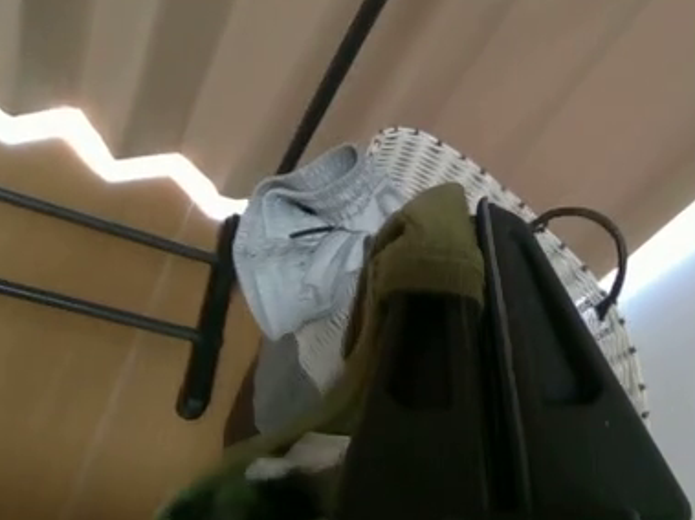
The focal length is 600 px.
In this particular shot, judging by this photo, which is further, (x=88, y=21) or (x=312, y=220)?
(x=88, y=21)

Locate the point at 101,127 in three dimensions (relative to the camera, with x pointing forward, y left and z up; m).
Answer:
(1.067, 0.413, 0.227)

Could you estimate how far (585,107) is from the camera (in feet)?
3.251

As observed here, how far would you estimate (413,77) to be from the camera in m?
0.970

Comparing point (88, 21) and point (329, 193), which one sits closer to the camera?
point (329, 193)

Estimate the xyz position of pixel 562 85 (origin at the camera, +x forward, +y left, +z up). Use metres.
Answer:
(0.960, -0.362, 0.296)

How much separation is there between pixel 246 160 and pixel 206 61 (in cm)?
19.5

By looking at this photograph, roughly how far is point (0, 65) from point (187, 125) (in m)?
0.282

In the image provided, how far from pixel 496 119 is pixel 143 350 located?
0.676 metres

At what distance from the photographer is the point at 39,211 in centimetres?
95.6

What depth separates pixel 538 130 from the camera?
1.030 meters

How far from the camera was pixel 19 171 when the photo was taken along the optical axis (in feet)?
3.223

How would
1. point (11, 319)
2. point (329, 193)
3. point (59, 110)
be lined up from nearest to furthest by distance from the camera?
point (329, 193), point (11, 319), point (59, 110)

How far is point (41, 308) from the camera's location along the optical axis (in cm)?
87.3

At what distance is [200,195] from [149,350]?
33.7 centimetres

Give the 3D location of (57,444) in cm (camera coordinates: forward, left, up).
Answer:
(78.5, 35.1, -22.6)

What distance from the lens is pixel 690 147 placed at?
1.026 m

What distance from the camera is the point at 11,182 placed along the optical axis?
0.966 m

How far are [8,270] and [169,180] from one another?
1.043 ft

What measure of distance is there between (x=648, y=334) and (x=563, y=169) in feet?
1.150

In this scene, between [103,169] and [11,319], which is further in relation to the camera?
[103,169]

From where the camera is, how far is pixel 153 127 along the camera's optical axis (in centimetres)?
107.3

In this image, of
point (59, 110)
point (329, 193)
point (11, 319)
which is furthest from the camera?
point (59, 110)
